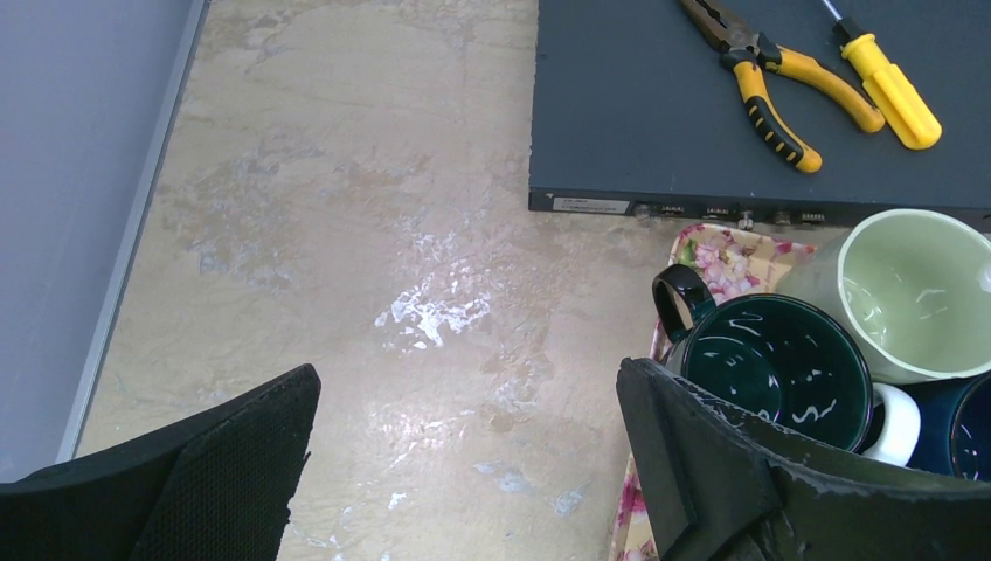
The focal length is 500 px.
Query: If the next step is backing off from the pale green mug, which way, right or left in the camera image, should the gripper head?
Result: Left
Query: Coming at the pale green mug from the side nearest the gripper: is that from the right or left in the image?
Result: Left
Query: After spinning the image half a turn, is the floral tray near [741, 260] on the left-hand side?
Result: Yes
